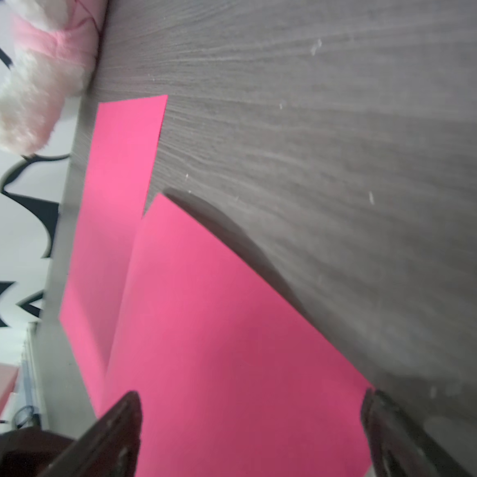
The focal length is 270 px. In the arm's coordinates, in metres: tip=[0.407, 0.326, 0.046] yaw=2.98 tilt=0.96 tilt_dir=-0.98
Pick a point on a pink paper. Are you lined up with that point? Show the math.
Pink paper: at (129, 121)
Going straight down, the gripper lands at: (306, 388)
Gap right in the image ≈ -0.205 m
Gap up in the image ≈ 0.202 m
Image right, in the arm's axes = (cos(yaw), sin(yaw)) = (cos(2.98), sin(2.98)) = (-0.987, 0.161)
Image up, in the arm's axes = (-sin(yaw), cos(yaw)) = (-0.161, -0.987)
Move = gap right · image right + gap up · image up = -0.205 · (-0.987, 0.161) + 0.202 · (-0.161, -0.987) = (0.170, -0.232) m
Target = tip + move = (0.407, 0.326) + (0.170, -0.232) = (0.577, 0.094) m
Distance to move = √(0.170² + (-0.232)²) = 0.288 m
Lined up (within 0.02 m)? 0.288 ≥ 0.02, so no
